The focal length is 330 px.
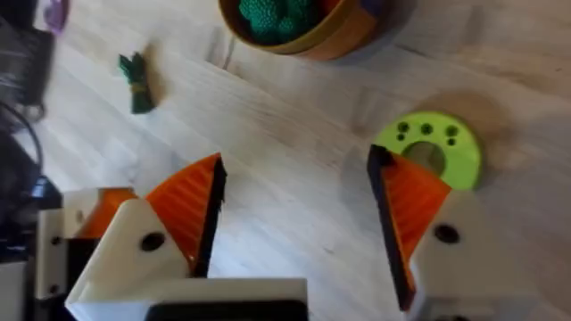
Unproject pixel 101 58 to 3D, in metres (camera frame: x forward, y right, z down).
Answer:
(0.582, -0.335, -0.174)

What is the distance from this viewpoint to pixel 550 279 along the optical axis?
252 millimetres

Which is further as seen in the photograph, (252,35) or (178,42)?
(178,42)

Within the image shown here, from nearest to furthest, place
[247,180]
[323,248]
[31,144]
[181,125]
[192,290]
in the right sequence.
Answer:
[192,290], [323,248], [247,180], [181,125], [31,144]

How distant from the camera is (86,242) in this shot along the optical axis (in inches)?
11.29

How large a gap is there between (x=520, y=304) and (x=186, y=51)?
466 mm

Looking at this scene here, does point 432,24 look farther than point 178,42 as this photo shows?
No

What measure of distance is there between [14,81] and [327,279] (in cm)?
78.7

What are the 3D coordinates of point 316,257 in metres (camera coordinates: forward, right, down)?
(0.353, 0.029, 0.110)

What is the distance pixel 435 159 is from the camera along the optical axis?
28.7 centimetres

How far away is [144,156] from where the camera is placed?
511 millimetres

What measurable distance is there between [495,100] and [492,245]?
0.700ft

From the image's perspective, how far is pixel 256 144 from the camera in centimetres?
39.4

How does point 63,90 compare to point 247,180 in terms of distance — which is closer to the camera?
point 247,180

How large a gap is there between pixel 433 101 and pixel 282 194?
0.185 meters

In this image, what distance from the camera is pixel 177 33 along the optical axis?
0.472 meters

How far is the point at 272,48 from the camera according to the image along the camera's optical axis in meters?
0.258

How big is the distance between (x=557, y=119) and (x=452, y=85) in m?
0.078

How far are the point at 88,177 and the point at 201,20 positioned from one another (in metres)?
0.368

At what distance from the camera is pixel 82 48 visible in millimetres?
621

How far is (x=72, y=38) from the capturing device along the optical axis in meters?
0.641

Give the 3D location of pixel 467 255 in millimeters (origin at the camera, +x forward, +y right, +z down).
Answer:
(95, 52, 29)

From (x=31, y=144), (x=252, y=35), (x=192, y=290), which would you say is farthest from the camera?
(x=31, y=144)
